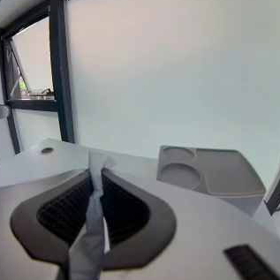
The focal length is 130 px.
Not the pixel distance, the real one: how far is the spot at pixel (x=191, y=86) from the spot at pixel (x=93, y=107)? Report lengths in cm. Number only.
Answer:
66.8
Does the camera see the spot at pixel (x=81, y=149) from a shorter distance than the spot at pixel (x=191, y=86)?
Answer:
yes
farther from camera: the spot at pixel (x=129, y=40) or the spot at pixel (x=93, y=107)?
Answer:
spot at pixel (x=93, y=107)
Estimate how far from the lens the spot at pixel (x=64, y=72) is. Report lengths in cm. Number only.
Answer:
75.3
